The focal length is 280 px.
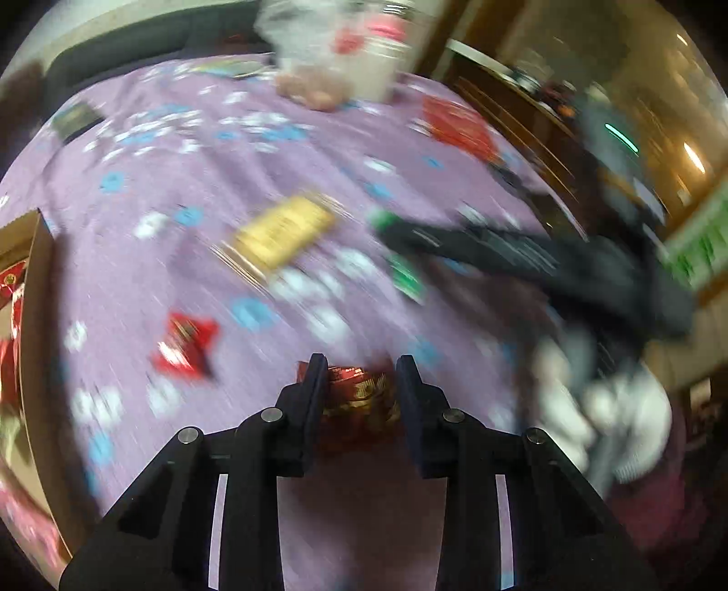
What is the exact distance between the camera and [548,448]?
5.8 centimetres

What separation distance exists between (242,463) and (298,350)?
96 millimetres

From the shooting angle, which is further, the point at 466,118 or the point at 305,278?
the point at 466,118

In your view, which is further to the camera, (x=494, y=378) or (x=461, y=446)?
(x=494, y=378)

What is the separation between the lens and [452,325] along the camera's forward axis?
0.189 metres

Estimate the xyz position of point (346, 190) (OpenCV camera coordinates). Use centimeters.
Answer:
(-1.2, -8.7, 21.8)

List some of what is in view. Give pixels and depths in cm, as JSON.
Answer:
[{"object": "red packet", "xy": [360, 405], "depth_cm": 12.0}]

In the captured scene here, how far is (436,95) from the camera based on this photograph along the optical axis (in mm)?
439

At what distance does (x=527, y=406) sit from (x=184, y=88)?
553 millimetres

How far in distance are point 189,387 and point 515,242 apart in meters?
0.162

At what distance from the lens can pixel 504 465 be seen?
0.203 feet

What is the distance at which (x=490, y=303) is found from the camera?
211 mm

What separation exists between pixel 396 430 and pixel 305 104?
1.159 ft

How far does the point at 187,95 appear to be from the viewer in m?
0.254

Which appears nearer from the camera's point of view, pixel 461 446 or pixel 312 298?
pixel 461 446

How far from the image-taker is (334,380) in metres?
0.125

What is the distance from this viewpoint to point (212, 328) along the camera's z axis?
0.464ft

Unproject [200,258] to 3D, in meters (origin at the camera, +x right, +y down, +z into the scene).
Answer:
(-0.102, -0.025, 0.157)
